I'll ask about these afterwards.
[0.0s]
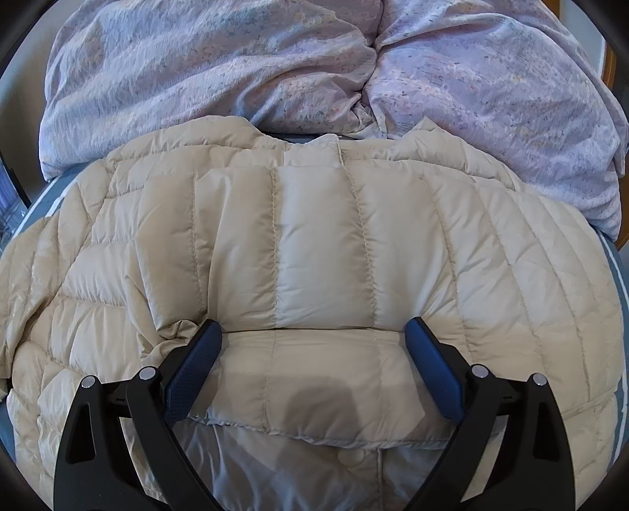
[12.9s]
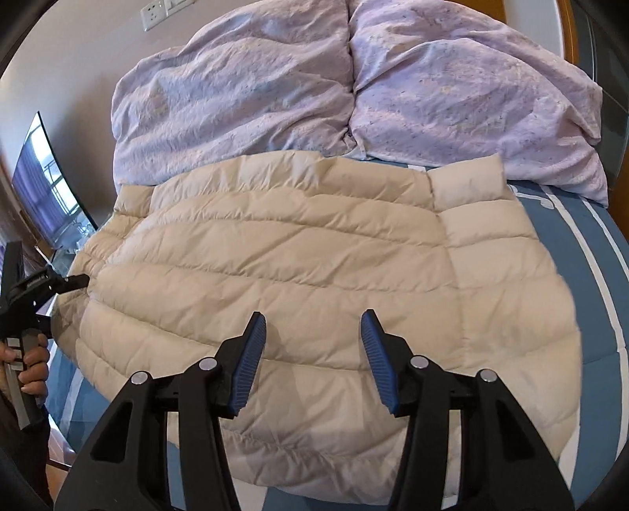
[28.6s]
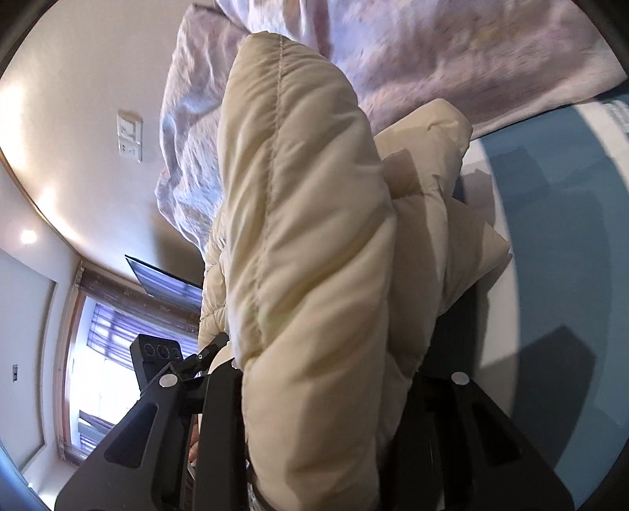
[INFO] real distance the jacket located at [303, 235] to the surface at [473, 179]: 168 millimetres
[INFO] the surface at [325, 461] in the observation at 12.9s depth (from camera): 84 millimetres
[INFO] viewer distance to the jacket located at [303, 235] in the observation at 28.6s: 53 millimetres
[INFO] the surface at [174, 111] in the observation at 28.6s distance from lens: 277 millimetres
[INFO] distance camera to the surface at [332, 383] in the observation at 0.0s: 84 millimetres
